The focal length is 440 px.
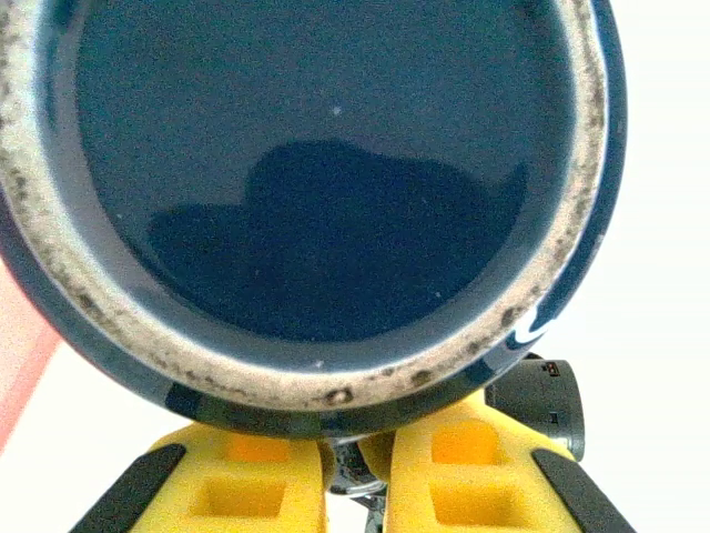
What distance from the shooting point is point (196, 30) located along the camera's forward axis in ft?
0.20

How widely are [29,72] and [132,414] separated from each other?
40.8 centimetres

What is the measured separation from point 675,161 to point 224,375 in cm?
62.7

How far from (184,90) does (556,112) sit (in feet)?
0.18

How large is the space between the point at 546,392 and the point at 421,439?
0.19 m

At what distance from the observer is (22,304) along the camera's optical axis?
12.57 inches

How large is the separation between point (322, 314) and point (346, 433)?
0.65 inches

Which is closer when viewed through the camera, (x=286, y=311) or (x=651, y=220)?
(x=286, y=311)

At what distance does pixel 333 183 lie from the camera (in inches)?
2.58

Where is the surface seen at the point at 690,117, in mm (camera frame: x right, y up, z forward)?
(405, 177, 516)

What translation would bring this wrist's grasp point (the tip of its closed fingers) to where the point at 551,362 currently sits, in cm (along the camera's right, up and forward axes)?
(11.1, -2.5, 14.8)

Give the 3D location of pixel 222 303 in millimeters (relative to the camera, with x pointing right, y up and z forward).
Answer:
(-19, -6, 64)

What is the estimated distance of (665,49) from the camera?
1.723ft

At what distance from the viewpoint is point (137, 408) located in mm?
404

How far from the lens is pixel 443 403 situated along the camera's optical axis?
0.06 m

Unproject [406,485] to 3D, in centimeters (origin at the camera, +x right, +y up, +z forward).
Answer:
(0.7, -2.9, 5.7)

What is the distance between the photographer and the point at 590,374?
0.51 metres

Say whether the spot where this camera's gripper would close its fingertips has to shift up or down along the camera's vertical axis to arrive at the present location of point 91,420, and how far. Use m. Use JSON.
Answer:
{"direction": "down", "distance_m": 0.099}

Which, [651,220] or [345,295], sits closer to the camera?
[345,295]

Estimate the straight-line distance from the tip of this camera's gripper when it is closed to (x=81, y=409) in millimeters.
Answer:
350

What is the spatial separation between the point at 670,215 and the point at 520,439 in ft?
1.87

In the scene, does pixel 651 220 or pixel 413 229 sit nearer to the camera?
pixel 413 229

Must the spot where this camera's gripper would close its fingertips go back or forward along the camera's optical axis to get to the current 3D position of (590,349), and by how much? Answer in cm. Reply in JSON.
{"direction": "forward", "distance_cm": 41.9}

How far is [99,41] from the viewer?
6.2cm

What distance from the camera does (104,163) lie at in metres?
0.06
